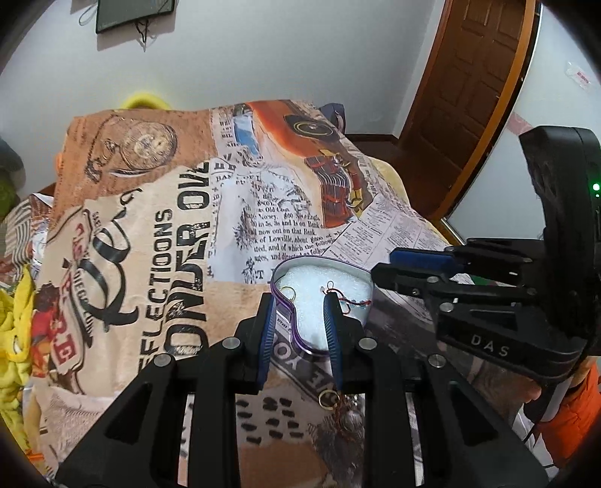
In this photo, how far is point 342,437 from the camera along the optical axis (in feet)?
0.440

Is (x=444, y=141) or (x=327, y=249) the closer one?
(x=327, y=249)

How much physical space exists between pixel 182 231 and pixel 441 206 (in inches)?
51.09

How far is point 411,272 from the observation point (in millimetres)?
132

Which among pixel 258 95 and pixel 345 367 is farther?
pixel 258 95

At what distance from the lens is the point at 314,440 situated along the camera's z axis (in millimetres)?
127

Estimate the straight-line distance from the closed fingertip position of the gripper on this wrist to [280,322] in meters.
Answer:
0.093

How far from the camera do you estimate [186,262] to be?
20.2 centimetres

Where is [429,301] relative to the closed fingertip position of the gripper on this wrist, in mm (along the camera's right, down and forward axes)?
(66, -5, -28)

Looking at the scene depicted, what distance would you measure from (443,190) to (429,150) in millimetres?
366

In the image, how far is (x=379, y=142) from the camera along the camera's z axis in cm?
194.9

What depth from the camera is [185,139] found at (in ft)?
1.354

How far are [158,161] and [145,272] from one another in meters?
0.278

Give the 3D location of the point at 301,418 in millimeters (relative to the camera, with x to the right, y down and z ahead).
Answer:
(0, 139, 142)

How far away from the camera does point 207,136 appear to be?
493 mm

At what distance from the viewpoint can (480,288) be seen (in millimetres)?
90

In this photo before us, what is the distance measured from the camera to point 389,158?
1.776m

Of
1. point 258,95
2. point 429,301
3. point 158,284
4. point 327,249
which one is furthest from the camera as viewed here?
point 258,95

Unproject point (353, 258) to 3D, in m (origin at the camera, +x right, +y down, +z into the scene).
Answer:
(0.061, 0.019, 0.269)

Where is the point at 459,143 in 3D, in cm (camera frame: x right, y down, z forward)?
(122.2, -76.3, 136.3)

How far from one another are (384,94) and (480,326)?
2.011 meters

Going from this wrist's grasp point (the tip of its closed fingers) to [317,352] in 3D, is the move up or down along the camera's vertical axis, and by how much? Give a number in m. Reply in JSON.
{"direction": "down", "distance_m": 0.053}

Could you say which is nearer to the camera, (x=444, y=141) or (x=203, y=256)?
(x=203, y=256)

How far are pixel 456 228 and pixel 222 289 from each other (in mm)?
1317

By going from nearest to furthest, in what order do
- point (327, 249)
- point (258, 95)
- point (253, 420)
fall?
1. point (253, 420)
2. point (327, 249)
3. point (258, 95)

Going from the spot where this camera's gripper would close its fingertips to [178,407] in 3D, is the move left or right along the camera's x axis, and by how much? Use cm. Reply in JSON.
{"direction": "left", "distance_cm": 4.0}

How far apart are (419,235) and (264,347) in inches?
12.01
